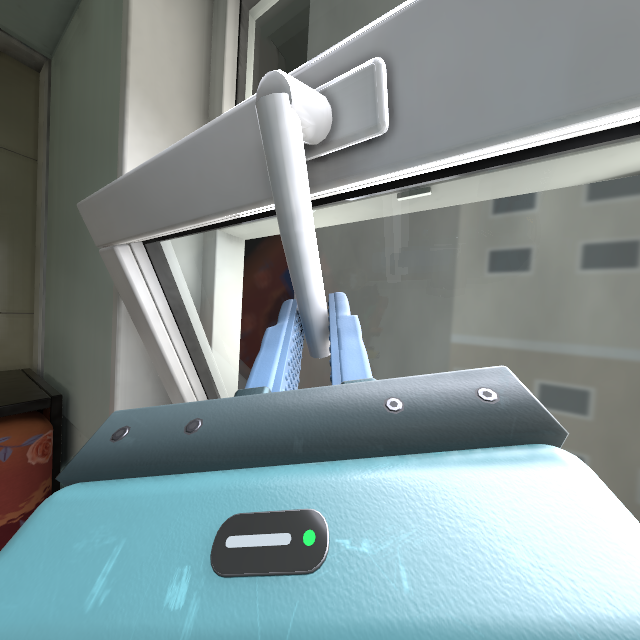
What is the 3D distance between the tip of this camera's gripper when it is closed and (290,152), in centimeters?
8.2

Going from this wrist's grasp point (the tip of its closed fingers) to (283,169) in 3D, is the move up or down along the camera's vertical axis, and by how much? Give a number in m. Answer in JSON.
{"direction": "up", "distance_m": 0.057}

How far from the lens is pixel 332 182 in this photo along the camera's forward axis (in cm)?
14.5

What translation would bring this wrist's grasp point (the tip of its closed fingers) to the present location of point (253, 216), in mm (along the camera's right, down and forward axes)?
(-60, -91, 78)

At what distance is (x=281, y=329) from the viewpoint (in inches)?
4.68

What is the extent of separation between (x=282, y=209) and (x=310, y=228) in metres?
0.015

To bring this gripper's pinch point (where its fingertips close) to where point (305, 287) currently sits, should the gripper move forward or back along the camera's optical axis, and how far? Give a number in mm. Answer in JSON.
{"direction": "back", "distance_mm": 29}

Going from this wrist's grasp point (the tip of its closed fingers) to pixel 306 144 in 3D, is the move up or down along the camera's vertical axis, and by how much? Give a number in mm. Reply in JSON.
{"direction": "up", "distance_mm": 90}

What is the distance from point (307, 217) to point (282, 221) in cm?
1.2

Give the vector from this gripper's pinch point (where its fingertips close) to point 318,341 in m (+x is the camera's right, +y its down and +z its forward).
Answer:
(0.001, 0.018, -0.015)

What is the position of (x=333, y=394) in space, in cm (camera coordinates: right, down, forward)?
(0.3, 1.9, 6.3)

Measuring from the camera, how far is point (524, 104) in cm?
9.5

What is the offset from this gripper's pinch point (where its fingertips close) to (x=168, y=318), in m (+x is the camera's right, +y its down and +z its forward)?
(-0.240, 0.004, 0.239)

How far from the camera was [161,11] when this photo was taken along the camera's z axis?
1.453 ft

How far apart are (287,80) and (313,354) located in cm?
12.2

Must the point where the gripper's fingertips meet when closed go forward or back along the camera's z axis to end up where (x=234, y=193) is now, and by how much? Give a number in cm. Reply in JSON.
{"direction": "forward", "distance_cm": 3.3}

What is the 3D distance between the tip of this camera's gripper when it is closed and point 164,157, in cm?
19.5

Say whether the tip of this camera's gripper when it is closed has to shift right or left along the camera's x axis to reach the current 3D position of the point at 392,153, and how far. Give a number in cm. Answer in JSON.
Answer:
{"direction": "right", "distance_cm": 3.9}

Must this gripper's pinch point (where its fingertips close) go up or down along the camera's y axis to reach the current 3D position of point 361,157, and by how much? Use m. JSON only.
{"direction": "up", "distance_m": 0.081}

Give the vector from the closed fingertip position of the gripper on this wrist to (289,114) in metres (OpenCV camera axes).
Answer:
(-0.010, -0.076, -0.055)
